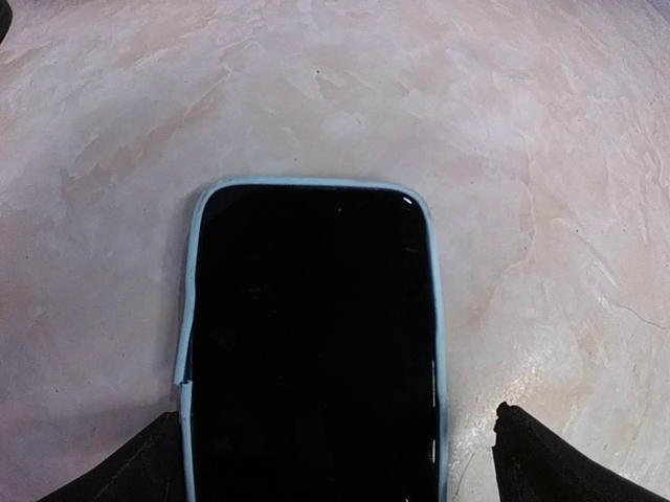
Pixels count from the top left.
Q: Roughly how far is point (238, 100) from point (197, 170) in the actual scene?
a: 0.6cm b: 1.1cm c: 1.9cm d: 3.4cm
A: d
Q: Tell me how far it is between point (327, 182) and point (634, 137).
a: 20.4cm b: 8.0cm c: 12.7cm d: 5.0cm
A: a
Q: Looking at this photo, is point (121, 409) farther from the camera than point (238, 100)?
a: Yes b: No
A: b
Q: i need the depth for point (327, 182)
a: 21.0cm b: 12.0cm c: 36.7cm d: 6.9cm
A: b
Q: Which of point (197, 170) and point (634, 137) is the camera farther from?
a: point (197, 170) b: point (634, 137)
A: b
